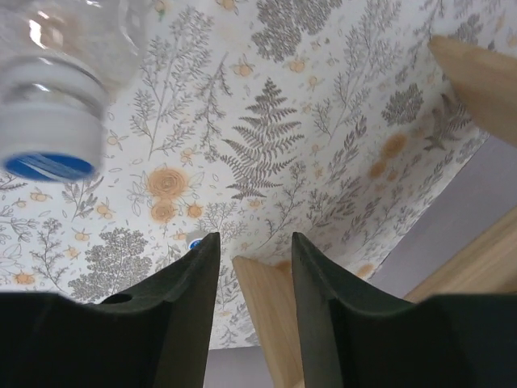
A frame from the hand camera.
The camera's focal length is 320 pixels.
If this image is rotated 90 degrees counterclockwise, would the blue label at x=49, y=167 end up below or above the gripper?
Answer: below
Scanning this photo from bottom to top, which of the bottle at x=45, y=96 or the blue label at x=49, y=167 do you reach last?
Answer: the bottle
